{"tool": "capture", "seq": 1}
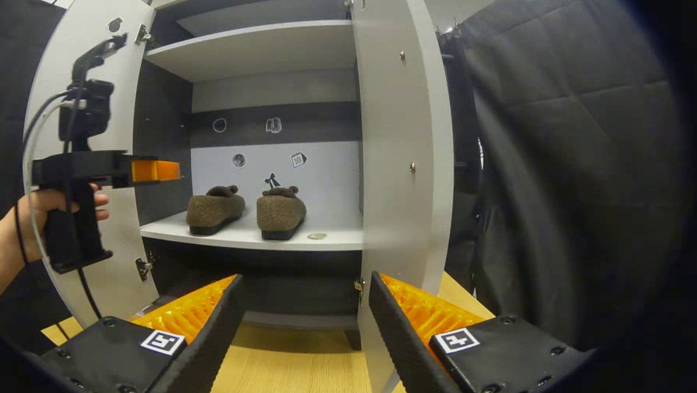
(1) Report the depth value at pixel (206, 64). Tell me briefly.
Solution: About 48.0 centimeters from the camera.
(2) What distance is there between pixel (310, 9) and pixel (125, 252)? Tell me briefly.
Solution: Close to 81.2 centimeters.
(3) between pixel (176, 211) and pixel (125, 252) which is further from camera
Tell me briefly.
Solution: Pixel (176, 211).
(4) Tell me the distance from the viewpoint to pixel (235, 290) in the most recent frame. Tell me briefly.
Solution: I'd say 12.5 centimeters.
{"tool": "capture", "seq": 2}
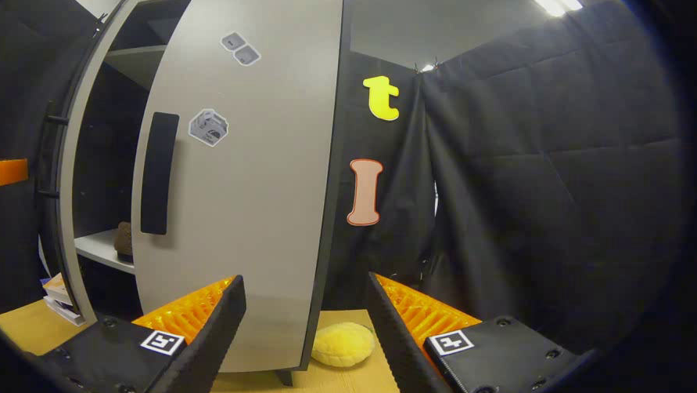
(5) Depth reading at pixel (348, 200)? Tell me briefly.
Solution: I'd estimate 115.8 centimeters.
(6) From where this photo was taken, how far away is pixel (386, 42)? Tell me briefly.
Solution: Its depth is about 116.1 centimeters.
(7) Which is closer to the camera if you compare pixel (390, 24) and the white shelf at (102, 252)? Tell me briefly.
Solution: The closer one is the white shelf at (102, 252).
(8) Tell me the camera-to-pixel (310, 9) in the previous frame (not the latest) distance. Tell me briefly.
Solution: I'd say 48.6 centimeters.
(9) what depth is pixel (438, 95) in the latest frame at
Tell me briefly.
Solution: Roughly 114.2 centimeters from the viewpoint.
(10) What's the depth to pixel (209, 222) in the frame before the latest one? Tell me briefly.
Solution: Estimated at 42.9 centimeters.
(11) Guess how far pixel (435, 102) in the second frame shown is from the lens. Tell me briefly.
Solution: Maybe 117.0 centimeters.
